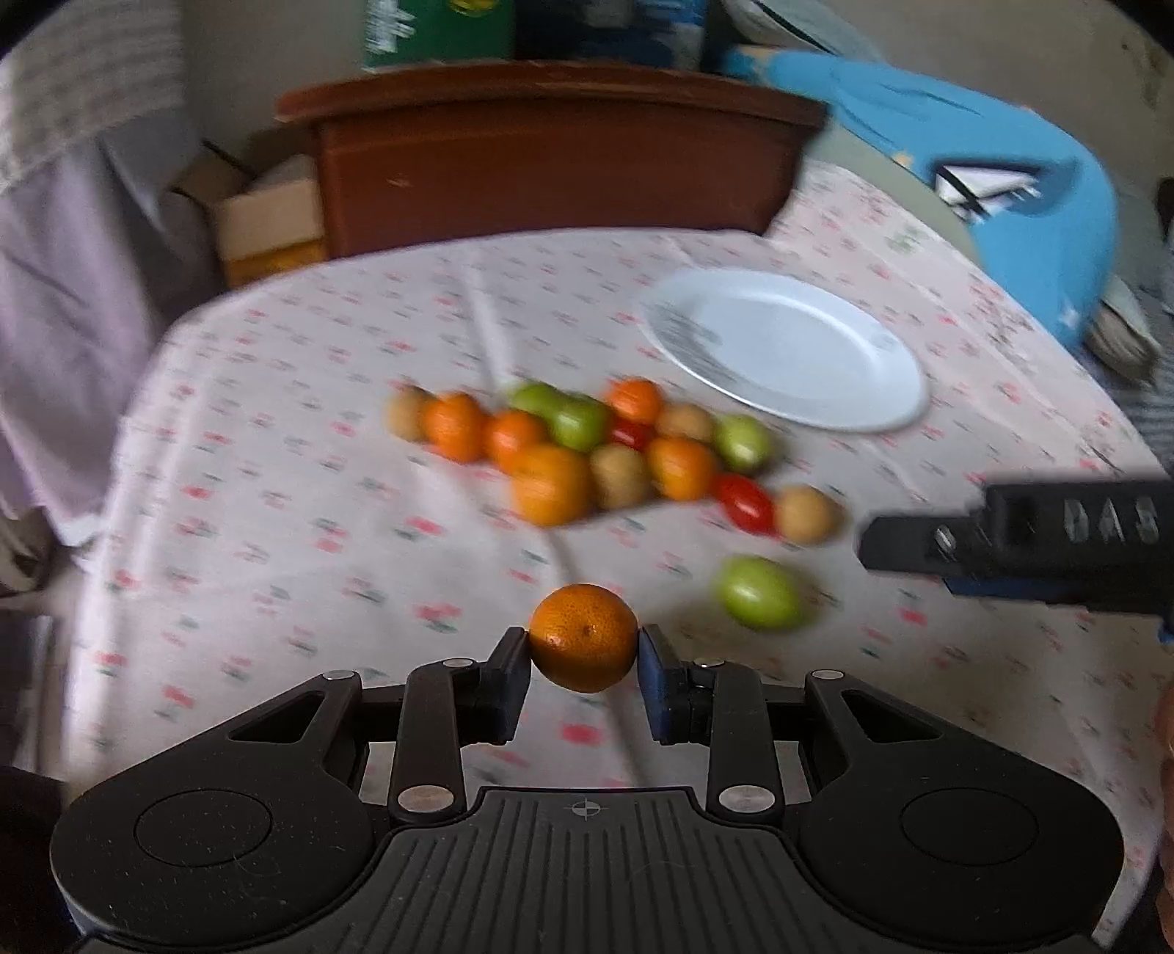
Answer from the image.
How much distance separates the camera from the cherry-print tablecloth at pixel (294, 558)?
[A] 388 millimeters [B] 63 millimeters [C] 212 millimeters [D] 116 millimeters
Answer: [C] 212 millimeters
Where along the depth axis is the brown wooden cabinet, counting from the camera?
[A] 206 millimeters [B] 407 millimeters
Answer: [B] 407 millimeters
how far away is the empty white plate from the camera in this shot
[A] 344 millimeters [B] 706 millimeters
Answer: [A] 344 millimeters
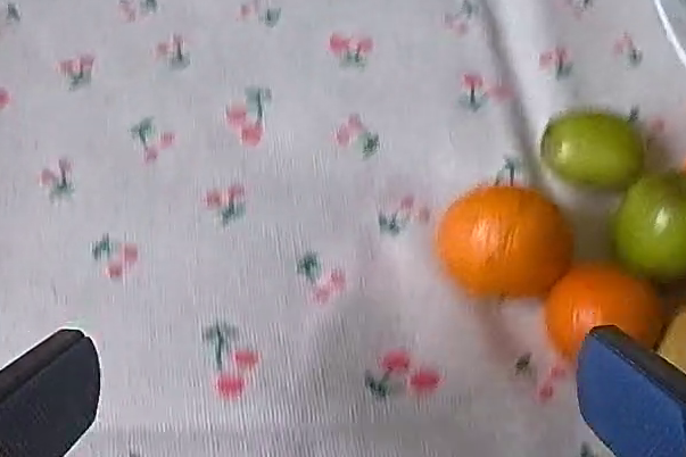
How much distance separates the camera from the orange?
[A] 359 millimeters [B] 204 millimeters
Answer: [B] 204 millimeters
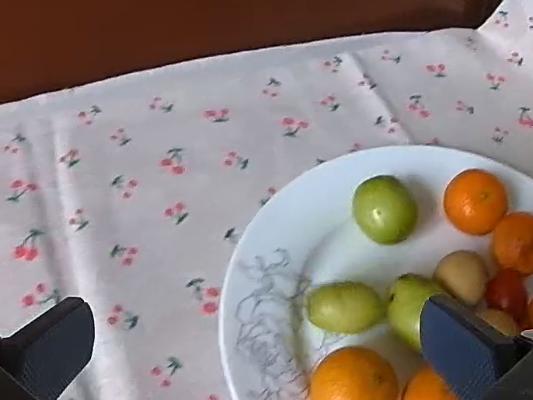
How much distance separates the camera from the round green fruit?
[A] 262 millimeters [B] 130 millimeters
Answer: [A] 262 millimeters
